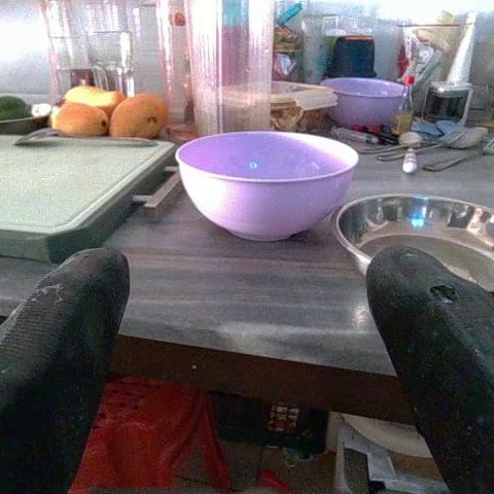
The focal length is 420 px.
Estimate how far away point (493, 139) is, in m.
0.595
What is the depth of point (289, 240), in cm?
32.6
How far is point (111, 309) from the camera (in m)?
0.087
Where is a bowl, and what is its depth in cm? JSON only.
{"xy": [266, 182], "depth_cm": 26.5}
